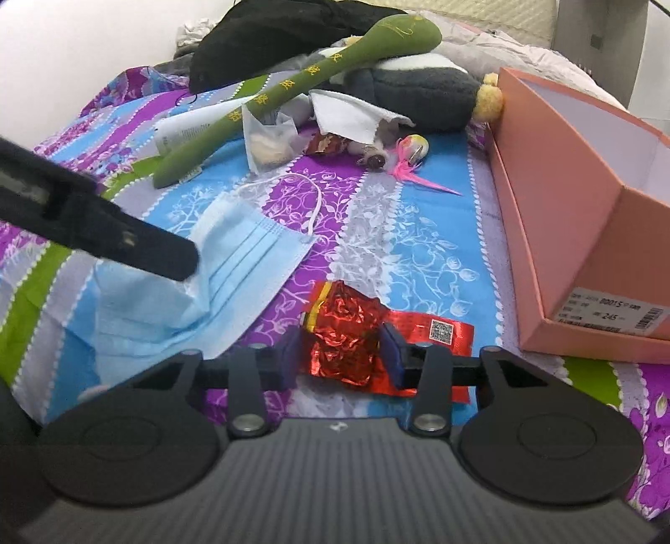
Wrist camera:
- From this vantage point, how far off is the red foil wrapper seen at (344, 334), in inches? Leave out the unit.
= 5.6
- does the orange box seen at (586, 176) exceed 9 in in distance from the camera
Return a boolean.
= False
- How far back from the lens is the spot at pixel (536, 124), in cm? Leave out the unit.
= 18.8
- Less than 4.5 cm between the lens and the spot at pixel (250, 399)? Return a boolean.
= False
